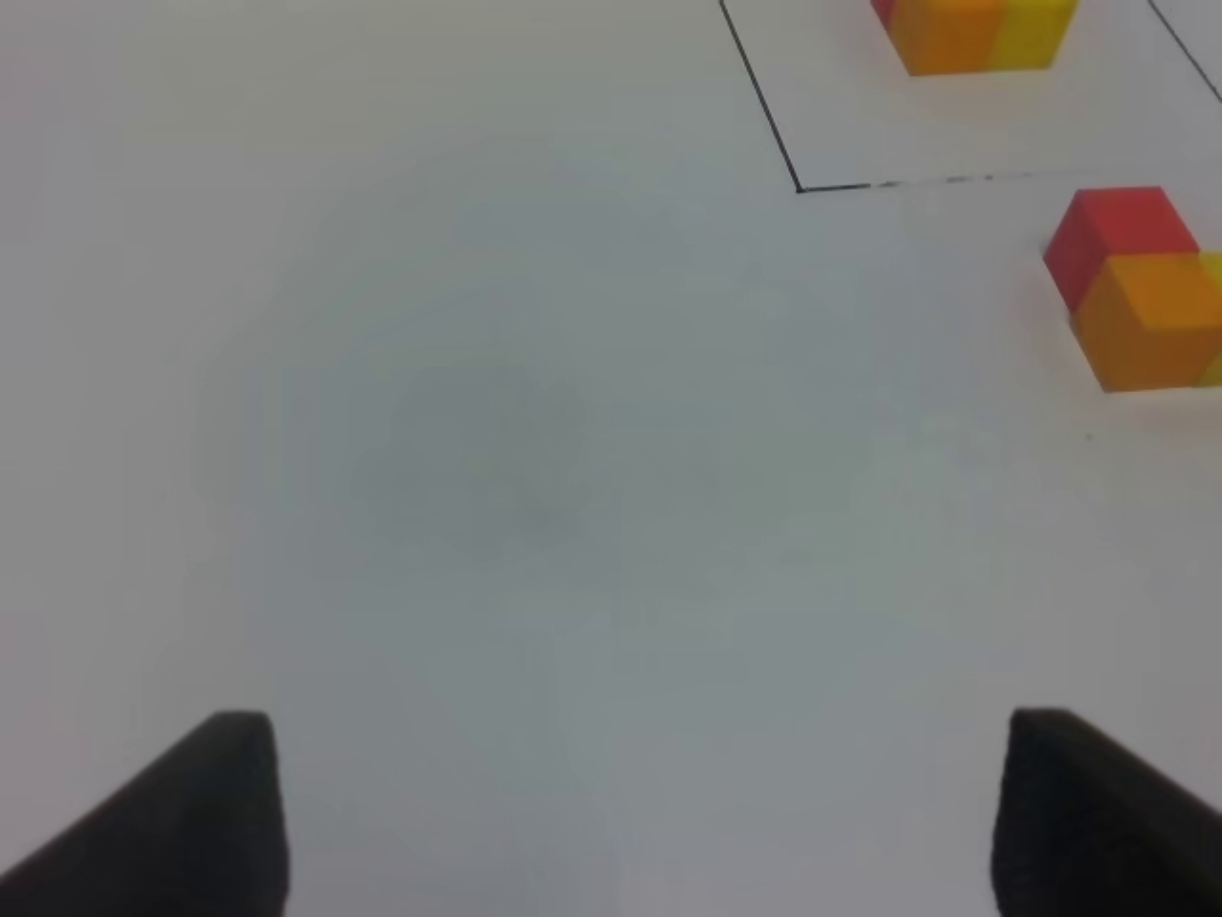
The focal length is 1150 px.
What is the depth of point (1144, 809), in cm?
9.7
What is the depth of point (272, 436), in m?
0.439
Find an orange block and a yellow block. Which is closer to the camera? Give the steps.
Orange block: pixel (1148, 323), depth ≈ 45.3 cm
Yellow block: pixel (1045, 33), depth ≈ 59.1 cm
Compare the depths: 45.3 < 59.1
Answer: orange block
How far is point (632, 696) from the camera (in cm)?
38.5
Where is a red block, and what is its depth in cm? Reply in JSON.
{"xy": [1110, 220], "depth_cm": 48.4}
